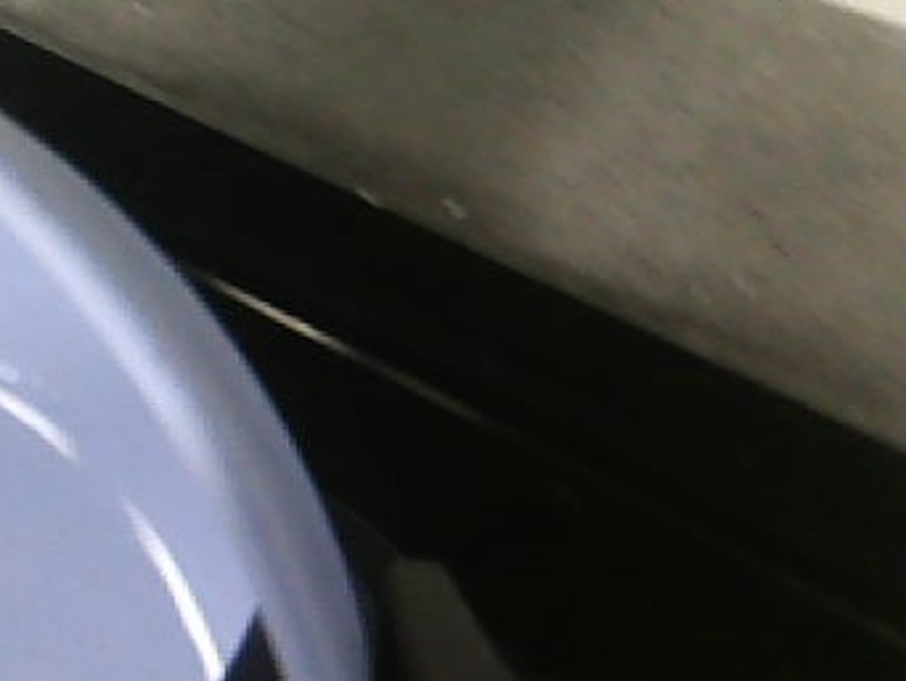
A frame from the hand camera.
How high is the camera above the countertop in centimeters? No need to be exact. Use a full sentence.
The lens's height over the countertop is 32 centimeters.
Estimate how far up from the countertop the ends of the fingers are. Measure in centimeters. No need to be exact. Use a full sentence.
The tool tip's height over the countertop is 20 centimeters.
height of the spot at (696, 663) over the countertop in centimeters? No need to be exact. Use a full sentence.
The spot at (696, 663) is 0 centimeters above the countertop.
